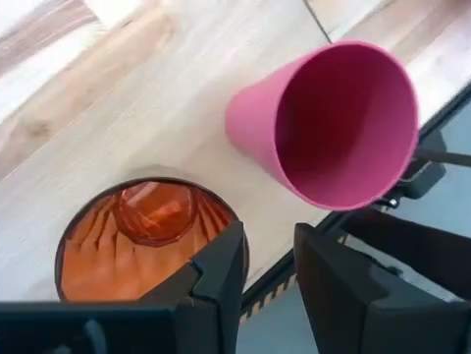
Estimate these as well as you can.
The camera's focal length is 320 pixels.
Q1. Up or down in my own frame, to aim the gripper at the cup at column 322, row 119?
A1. up

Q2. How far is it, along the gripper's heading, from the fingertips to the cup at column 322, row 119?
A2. 4.9 in

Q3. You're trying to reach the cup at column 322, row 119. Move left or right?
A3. right

